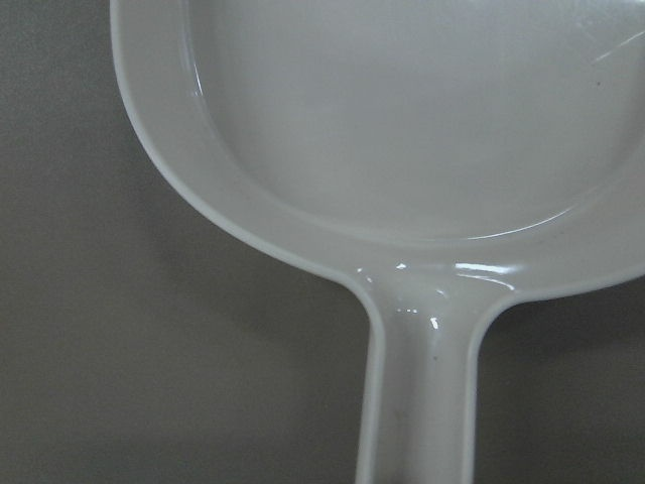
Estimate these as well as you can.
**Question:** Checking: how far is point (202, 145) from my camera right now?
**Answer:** 19 centimeters

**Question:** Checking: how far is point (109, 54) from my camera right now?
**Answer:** 20 centimeters

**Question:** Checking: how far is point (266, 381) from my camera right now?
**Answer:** 20 centimeters

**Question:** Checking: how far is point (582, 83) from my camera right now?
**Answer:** 19 centimeters

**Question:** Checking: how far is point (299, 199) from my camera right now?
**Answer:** 19 centimeters

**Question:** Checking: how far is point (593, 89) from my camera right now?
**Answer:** 19 centimeters

